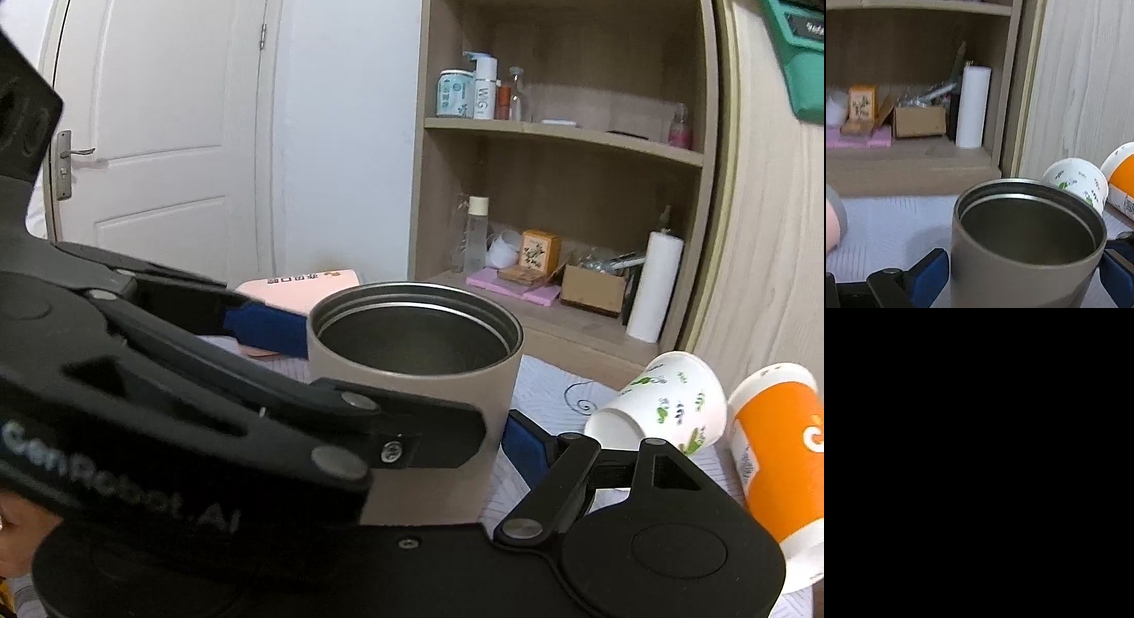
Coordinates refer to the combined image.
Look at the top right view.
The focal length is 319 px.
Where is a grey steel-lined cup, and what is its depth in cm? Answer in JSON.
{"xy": [1021, 271], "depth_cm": 11.5}
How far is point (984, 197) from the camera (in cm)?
16.5
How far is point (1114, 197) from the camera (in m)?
0.361
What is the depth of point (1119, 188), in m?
0.348
